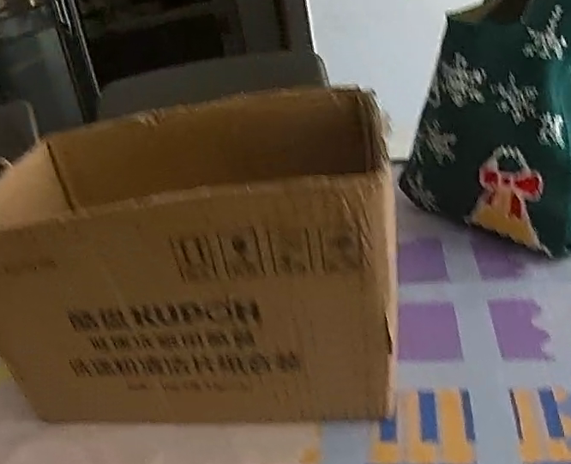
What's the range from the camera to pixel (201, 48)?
Its depth is about 336.9 cm.
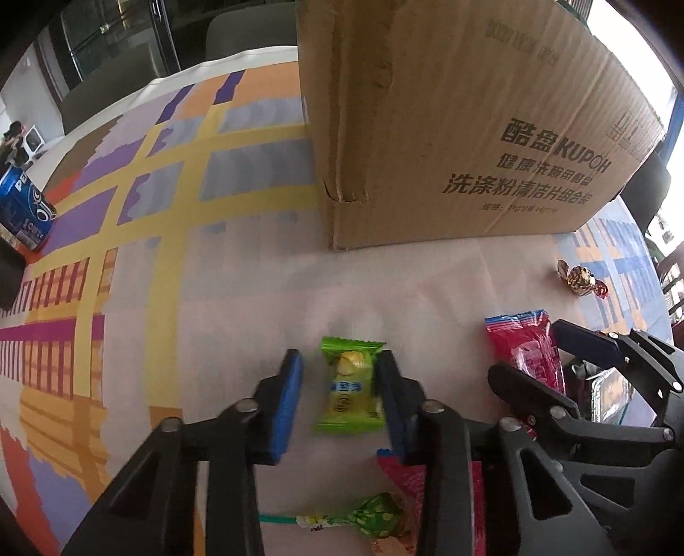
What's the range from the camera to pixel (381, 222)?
Its depth is about 12.4 cm.
